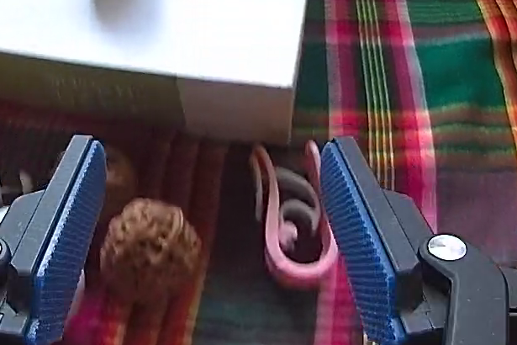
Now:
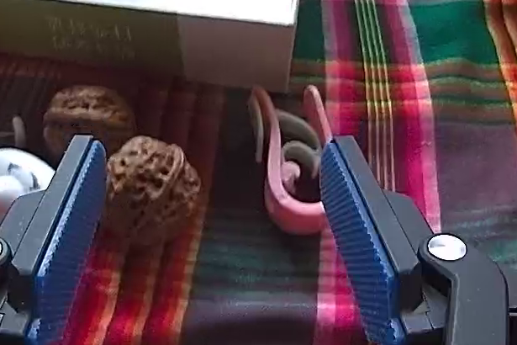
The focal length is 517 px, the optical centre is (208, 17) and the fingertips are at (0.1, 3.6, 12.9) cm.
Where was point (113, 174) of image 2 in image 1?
[114, 239]
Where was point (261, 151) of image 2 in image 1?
[259, 211]
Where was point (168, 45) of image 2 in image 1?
[170, 100]
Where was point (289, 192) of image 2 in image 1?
[287, 253]
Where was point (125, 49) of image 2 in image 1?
[128, 105]
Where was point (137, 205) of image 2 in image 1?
[138, 269]
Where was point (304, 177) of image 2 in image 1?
[302, 236]
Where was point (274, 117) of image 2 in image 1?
[273, 176]
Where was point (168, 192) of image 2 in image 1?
[168, 255]
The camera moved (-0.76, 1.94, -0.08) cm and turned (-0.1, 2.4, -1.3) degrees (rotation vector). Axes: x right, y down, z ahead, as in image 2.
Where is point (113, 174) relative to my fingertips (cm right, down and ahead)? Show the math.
In image 1: (114, 239)
Lens distortion: too large to triangulate
Estimated depth ≈ 13.9 cm
Right of the camera ≈ -2.7 cm
Down from the camera ≈ 4.4 cm
From the fingertips = (right, down, depth) − fingertips = (-2.7, 4.4, 13.9) − (0.1, 3.6, 12.9) = (-2.8, 0.8, 1.0) cm
If I closed now, would that point be between the fingertips? maybe
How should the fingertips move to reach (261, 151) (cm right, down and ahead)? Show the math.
In image 1: (259, 211)
Lens distortion: too large to triangulate
Estimated depth ≈ 15.6 cm
Right of the camera ≈ 1.6 cm
Down from the camera ≈ 4.2 cm
From the fingertips = (right, down, depth) − fingertips = (1.6, 4.2, 15.6) − (0.1, 3.6, 12.9) = (1.5, 0.6, 2.7) cm
If I closed now, would that point be between the fingertips? no
